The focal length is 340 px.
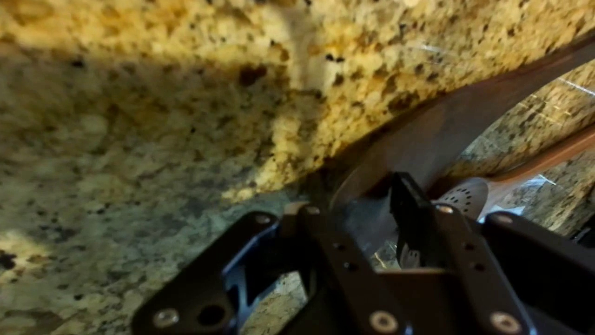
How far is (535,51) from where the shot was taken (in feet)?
0.618

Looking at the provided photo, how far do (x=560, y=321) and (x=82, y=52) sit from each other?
156mm

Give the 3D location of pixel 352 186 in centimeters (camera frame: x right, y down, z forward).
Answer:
(2.6, 0.9, 16.6)

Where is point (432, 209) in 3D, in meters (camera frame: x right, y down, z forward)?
(0.049, 0.015, 0.127)

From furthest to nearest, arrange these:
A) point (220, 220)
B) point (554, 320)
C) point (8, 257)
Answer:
point (220, 220) → point (8, 257) → point (554, 320)

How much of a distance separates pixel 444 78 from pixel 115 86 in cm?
14.4

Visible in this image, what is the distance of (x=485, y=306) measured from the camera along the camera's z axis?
2.83 inches

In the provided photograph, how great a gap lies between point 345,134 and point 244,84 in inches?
2.31

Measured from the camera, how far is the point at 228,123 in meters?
0.130

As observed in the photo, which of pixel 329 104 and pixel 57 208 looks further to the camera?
pixel 329 104

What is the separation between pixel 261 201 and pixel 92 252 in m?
0.073

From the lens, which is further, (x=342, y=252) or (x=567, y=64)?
(x=567, y=64)

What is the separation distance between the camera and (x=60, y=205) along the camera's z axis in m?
0.120

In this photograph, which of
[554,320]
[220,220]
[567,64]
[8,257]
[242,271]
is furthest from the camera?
[567,64]

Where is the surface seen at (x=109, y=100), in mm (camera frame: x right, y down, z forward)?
(-59, -21, 106)

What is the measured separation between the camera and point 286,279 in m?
0.218

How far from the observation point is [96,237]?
0.135 metres

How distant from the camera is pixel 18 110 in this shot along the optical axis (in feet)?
0.319

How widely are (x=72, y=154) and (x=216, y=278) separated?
0.065 metres

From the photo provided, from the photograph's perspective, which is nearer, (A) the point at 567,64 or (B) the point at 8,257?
(B) the point at 8,257

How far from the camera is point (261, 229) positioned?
0.114 meters

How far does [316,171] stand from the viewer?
16.9 centimetres

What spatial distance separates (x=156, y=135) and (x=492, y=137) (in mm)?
205
